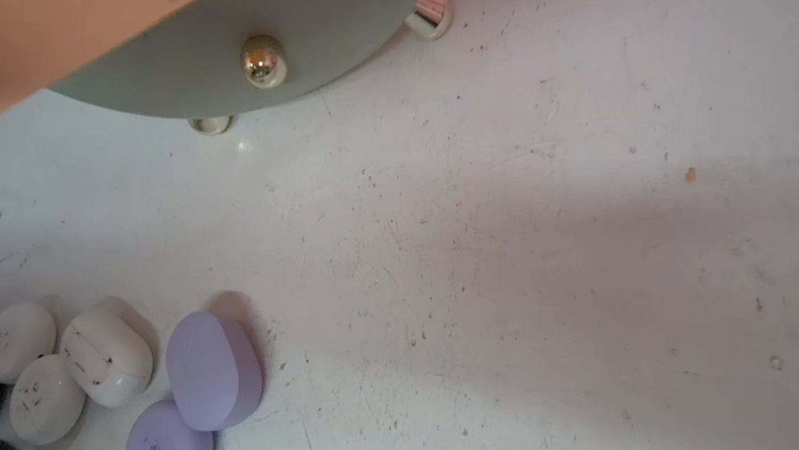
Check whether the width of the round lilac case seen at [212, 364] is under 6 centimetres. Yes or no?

yes

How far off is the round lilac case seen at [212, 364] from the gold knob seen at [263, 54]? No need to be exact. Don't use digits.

fifteen centimetres

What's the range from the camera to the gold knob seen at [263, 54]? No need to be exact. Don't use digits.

twenty-three centimetres

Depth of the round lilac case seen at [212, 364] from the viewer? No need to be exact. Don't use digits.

twenty-four centimetres

